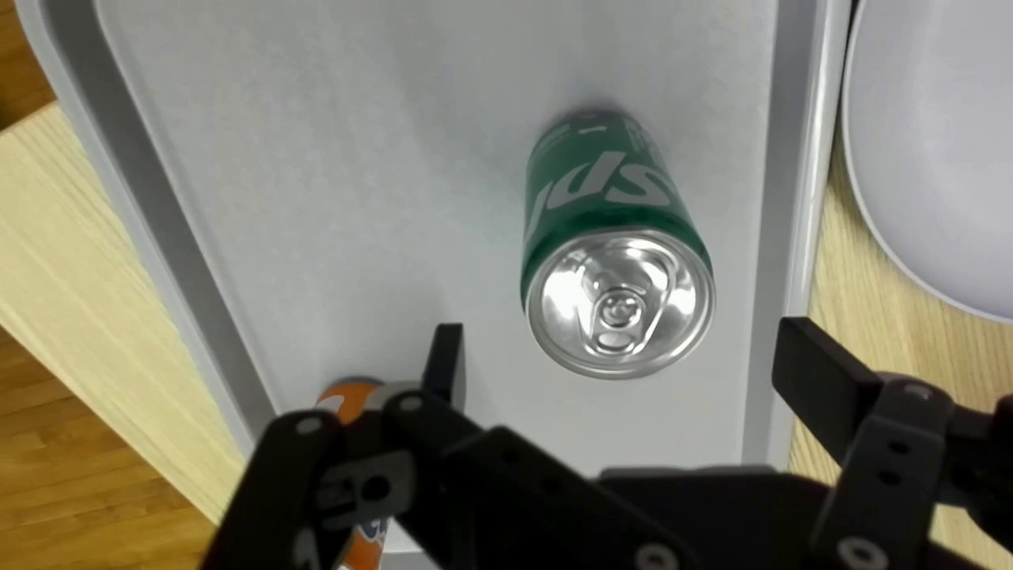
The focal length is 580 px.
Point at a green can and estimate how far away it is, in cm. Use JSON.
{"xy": [612, 229], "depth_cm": 15.3}
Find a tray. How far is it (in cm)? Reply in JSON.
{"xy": [316, 207], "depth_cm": 26.7}
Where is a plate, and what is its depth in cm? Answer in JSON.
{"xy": [941, 158], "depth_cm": 24.1}
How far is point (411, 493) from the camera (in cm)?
10.8
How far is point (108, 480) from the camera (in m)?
1.471
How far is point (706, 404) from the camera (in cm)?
31.7
